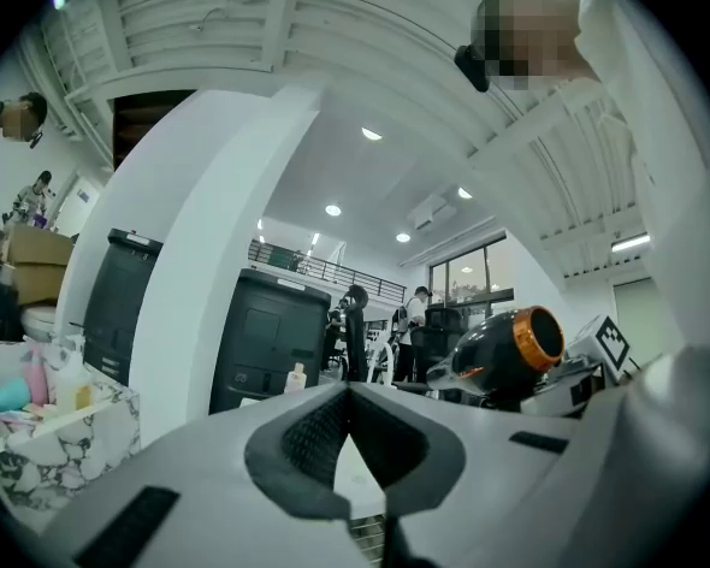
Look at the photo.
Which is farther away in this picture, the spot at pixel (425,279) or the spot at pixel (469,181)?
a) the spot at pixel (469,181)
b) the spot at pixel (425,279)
b)
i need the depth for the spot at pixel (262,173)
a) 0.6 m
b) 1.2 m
a)
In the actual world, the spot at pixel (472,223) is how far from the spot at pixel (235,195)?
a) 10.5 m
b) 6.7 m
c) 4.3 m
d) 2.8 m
b)
